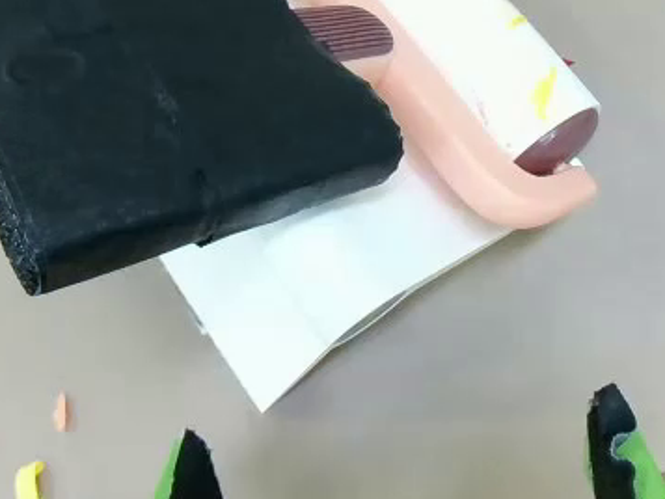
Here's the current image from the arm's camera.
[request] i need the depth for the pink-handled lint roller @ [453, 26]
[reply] 19 cm
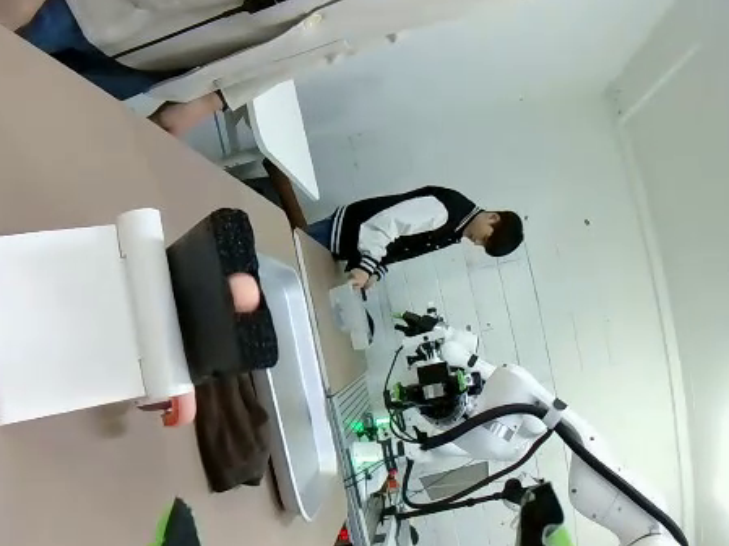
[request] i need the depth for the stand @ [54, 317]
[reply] 29 cm
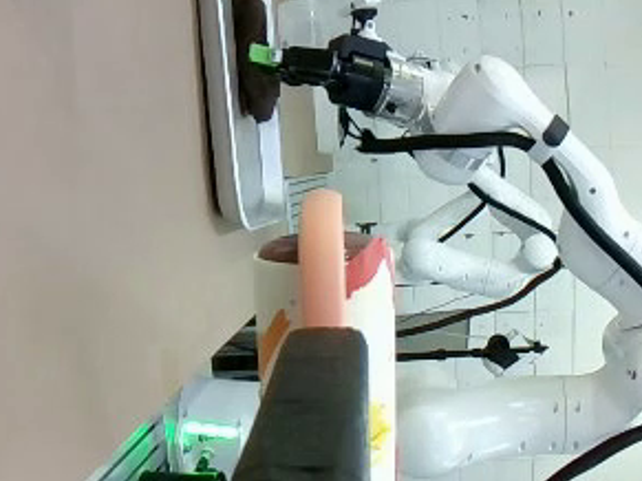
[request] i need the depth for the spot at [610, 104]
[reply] 385 cm
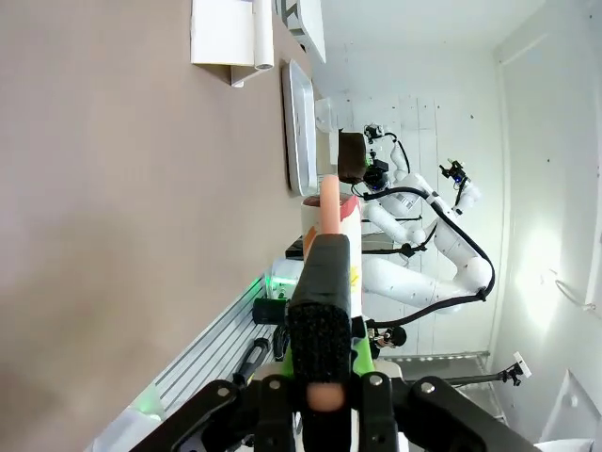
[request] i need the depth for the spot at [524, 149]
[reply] 296 cm
